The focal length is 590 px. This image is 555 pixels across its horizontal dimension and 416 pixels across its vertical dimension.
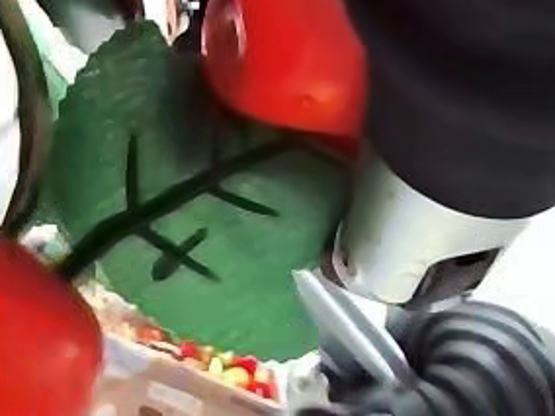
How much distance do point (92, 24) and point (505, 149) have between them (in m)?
0.08

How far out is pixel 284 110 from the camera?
80mm

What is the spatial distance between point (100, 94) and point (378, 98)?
47 mm

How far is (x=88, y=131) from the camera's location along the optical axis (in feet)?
0.32

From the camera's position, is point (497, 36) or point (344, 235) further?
point (344, 235)

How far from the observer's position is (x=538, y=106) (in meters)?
0.06

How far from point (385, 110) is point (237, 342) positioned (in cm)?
5.9

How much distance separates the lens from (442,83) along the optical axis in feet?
0.21

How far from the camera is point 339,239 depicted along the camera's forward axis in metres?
0.10

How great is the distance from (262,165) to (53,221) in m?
0.04

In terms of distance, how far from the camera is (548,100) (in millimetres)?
61

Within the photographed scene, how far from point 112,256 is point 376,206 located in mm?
47

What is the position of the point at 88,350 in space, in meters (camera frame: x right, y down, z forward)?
(-0.031, 0.023, 0.099)

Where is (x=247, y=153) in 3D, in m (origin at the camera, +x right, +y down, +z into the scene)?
(-0.005, -0.009, 0.094)

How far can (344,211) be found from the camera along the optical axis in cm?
9.9

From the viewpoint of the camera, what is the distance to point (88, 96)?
96 millimetres

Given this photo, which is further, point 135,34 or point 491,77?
point 135,34

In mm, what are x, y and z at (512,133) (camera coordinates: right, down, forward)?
(26, -8, 64)

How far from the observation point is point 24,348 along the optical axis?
90 mm
